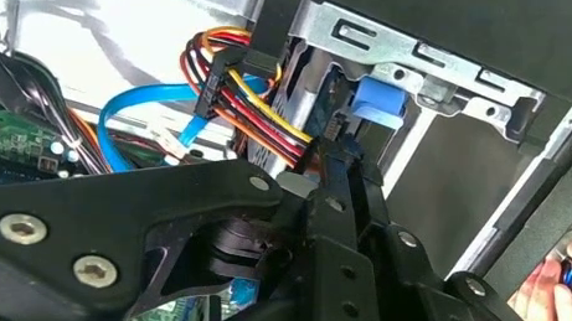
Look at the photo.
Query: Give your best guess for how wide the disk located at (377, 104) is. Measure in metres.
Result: I'd estimate 0.017 metres.
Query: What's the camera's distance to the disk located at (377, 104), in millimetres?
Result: About 158 millimetres from the camera.
